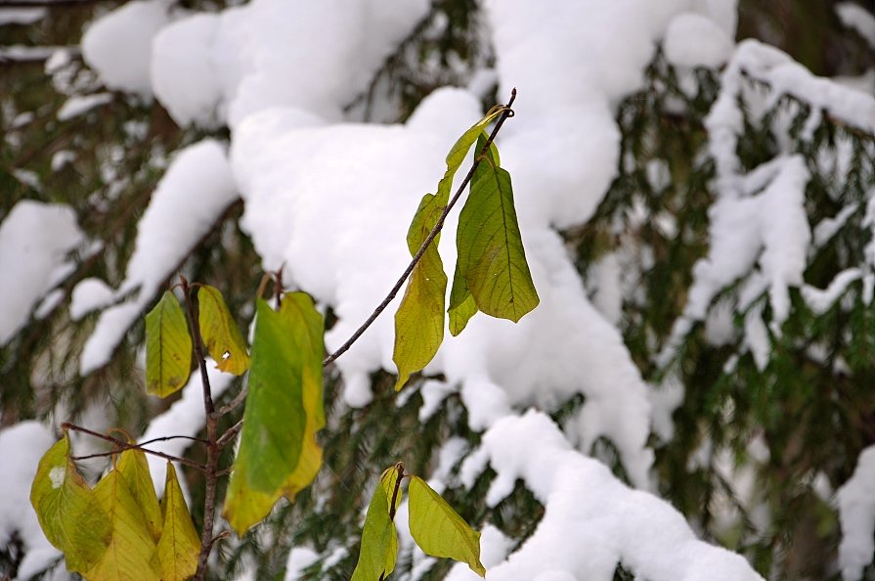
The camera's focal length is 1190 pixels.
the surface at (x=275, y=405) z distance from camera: 36 cm
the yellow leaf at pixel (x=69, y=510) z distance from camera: 43 cm
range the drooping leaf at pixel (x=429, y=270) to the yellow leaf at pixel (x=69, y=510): 16 cm
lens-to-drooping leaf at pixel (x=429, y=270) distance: 42 cm
